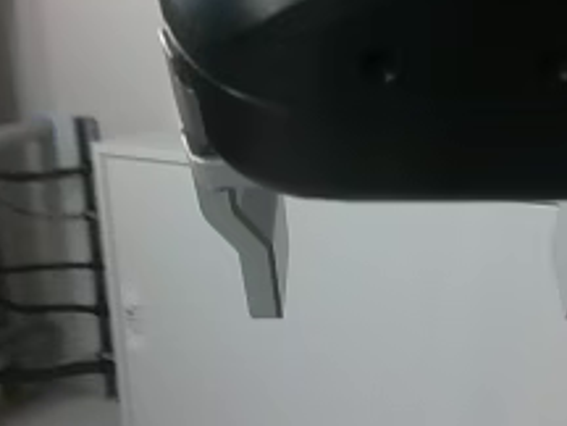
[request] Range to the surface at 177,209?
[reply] Roughly 60.0 in from the viewpoint.
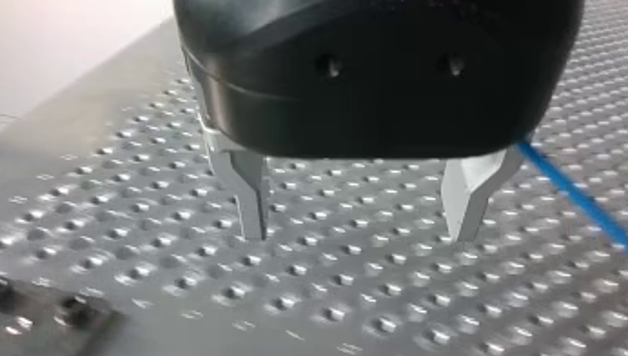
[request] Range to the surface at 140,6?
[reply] Roughly 53.1 in from the viewpoint.
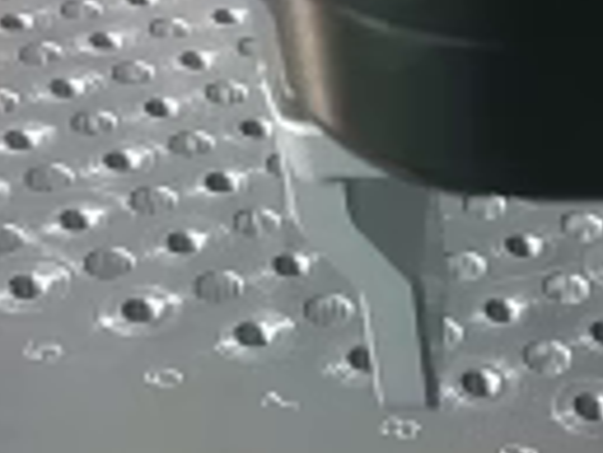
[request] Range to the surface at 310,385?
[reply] Roughly 9.5 in from the viewpoint.
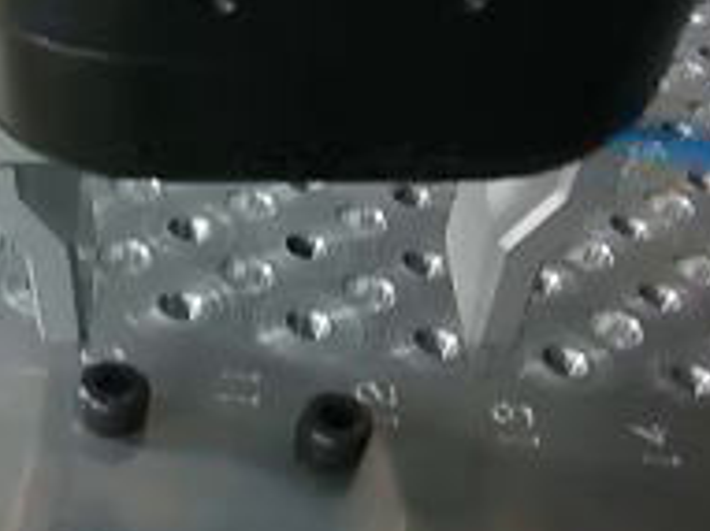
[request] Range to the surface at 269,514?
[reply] Roughly 5.6 in from the viewpoint.
